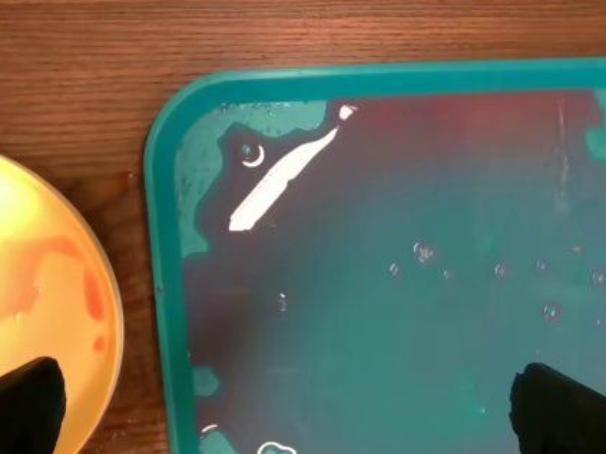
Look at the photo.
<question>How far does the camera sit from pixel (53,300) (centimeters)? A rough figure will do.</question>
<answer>It's about 23 cm away.</answer>
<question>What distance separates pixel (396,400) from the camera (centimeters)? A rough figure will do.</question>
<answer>The camera is 28 cm from pixel (396,400).</answer>
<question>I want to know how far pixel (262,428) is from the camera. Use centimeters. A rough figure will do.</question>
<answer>26 cm from the camera.</answer>
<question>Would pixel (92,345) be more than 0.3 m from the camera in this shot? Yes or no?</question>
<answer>no</answer>
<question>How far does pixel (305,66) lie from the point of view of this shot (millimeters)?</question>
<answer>The camera is 255 mm from pixel (305,66).</answer>
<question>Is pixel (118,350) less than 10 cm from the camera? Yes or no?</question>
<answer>no</answer>
